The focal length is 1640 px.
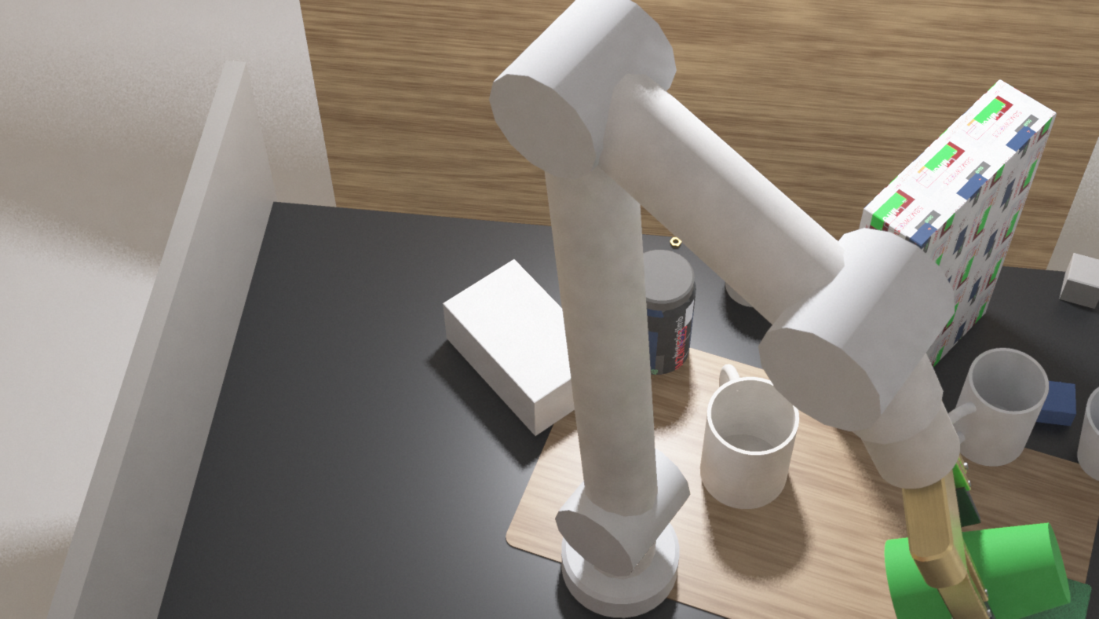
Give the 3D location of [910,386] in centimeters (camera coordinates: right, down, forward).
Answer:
(20.6, 4.4, 93.7)

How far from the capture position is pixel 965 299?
1526 millimetres

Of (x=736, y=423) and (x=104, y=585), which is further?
(x=736, y=423)

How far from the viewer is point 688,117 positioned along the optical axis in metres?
0.97

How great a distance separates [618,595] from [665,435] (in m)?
0.19

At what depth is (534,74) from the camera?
0.95m

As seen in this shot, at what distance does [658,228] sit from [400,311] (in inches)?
21.35

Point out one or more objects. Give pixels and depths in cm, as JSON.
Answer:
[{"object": "block", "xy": [1059, 404], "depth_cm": 153.5}, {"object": "mug", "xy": [1003, 390], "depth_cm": 153.5}]

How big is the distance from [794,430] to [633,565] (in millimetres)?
200

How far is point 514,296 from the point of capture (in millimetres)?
1565

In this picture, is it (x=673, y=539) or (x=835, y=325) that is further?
(x=673, y=539)

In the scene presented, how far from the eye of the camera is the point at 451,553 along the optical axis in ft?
4.84

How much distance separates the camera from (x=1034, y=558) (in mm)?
1074

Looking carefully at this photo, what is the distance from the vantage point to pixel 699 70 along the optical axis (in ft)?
6.04

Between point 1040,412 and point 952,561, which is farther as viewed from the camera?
point 1040,412

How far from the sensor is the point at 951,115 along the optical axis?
1.85 m

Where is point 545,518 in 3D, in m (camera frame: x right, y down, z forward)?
(-0.004, 0.189, 1.494)

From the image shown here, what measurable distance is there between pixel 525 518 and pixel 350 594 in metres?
0.17
